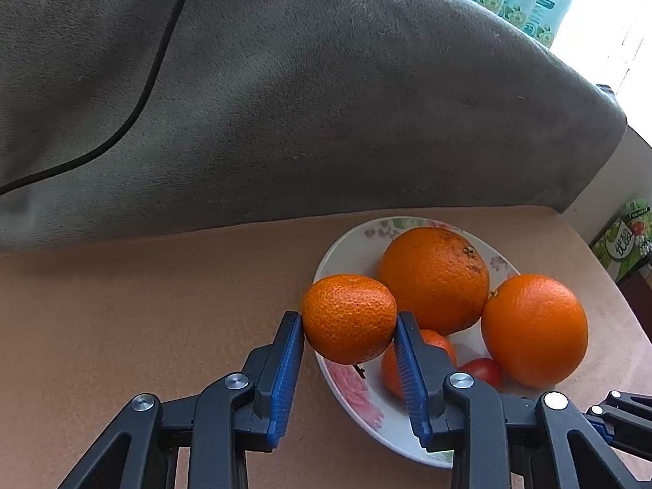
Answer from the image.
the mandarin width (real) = 3 centimeters
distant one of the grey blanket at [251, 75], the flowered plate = the flowered plate
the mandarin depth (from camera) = 11 centimeters
